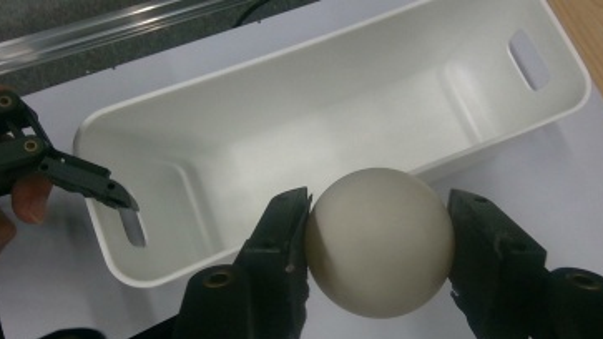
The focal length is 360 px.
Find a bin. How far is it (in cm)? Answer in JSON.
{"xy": [323, 107], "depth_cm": 28.8}
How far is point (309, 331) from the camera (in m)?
0.261
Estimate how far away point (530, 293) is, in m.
0.074
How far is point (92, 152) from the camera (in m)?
0.192
